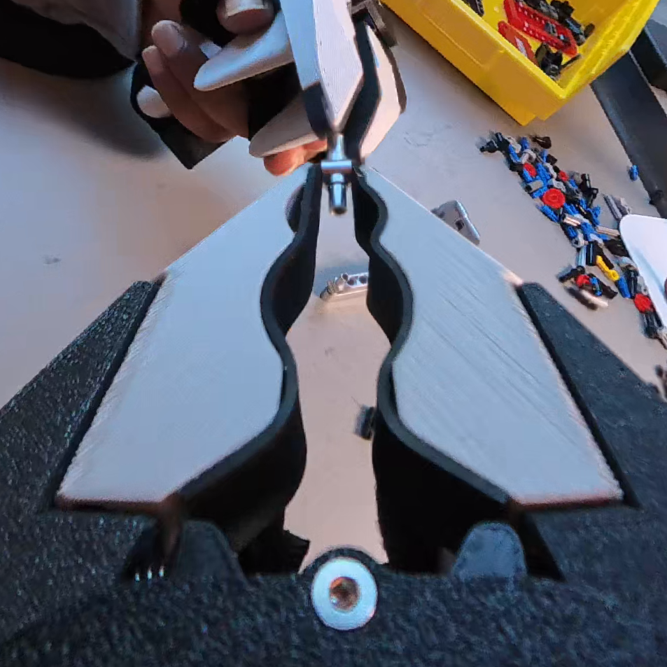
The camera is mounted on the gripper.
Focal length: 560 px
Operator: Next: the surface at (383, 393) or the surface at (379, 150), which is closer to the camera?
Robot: The surface at (383, 393)
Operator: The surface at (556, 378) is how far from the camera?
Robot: 8.1 centimetres
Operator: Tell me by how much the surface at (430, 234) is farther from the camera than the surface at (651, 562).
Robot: 4.4 centimetres
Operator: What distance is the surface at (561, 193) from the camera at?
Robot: 42.5 centimetres
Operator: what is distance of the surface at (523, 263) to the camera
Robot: 39.0 centimetres
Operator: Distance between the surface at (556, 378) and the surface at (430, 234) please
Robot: 3.9 centimetres
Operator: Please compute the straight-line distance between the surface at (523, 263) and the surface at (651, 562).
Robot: 35.1 centimetres
